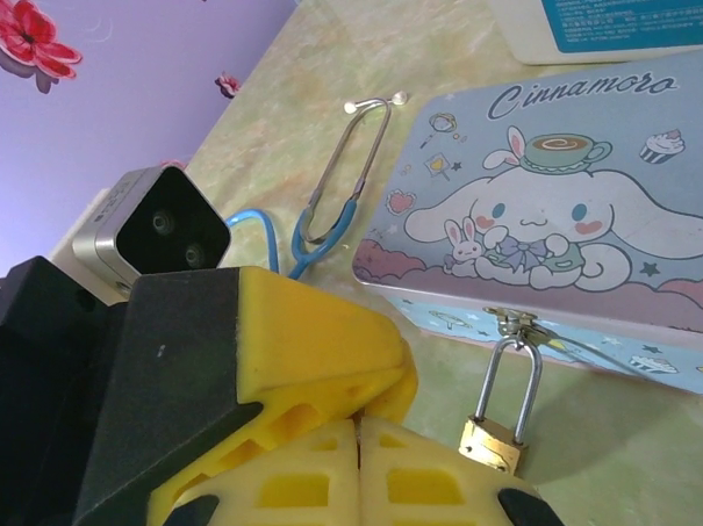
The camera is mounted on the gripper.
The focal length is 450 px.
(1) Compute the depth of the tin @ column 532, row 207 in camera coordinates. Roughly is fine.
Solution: 20cm
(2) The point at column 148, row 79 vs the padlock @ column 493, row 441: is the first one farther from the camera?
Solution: yes
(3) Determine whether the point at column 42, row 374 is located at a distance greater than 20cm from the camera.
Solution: no
